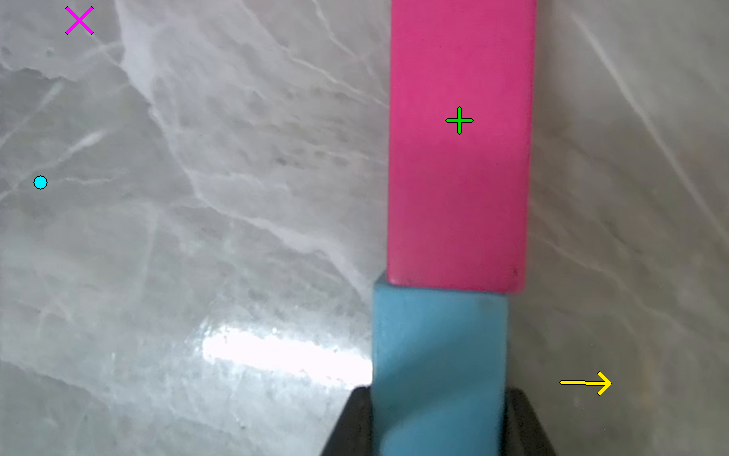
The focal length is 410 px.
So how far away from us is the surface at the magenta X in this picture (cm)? 11.7 centimetres
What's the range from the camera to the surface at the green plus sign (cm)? 7.6 centimetres
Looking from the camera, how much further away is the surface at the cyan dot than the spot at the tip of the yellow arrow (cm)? 3.9 centimetres
